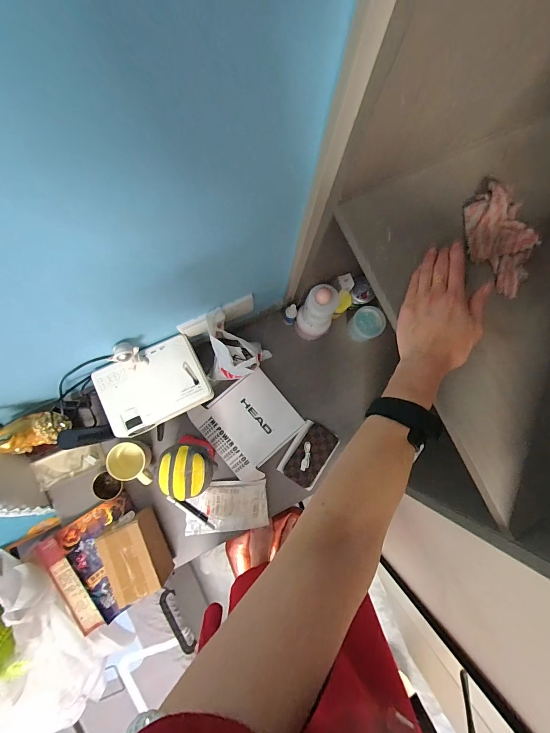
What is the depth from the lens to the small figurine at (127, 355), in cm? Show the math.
Edges: (112, 348), (149, 363)
True size across the view ≈ 7.6 cm
Size in pixels = √((149 - 112)² + (363 - 348)²) = 40 px
Focal length ≈ 310 px
Depth = focal length · true size / size in pixels = 310 · 7.6 / 40 = 58.9 cm
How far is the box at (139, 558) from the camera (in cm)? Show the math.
Edges: (122, 524), (151, 595)
True size across the view ≈ 17.0 cm
Size in pixels = √((151 - 122)² + (595 - 524)²) = 77 px
Depth = focal length · true size / size in pixels = 310 · 17.0 / 77 = 68.4 cm
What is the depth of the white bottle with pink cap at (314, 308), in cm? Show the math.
Edges: (326, 283), (306, 340)
True size across the view ≈ 13.9 cm
Size in pixels = √((326 - 306)² + (340 - 283)²) = 60 px
Depth = focal length · true size / size in pixels = 310 · 13.9 / 60 = 71.8 cm
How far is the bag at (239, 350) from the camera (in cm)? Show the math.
Edges: (219, 308), (219, 381)
True size across the view ≈ 16.8 cm
Size in pixels = 381 - 308 = 73 px
Depth = focal length · true size / size in pixels = 310 · 16.8 / 73 = 71.3 cm
